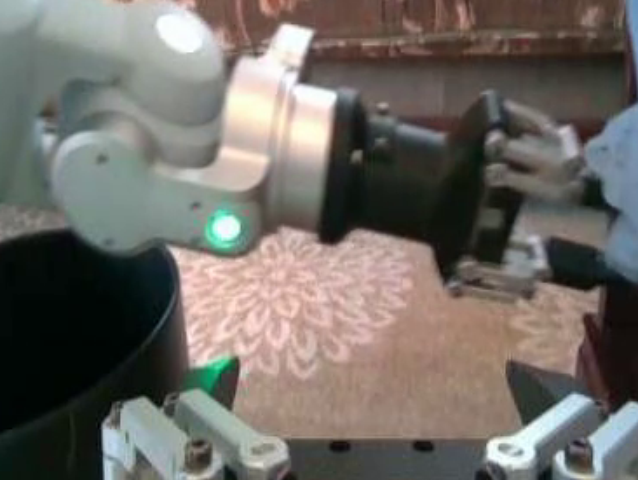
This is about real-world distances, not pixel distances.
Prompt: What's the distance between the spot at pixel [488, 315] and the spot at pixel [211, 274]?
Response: roughly 45.6 cm

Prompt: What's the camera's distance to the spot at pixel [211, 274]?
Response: roughly 97.2 cm

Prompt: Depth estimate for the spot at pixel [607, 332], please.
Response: roughly 64.3 cm

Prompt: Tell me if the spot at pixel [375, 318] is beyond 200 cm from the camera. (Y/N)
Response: N

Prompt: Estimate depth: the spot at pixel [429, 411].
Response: roughly 69.9 cm

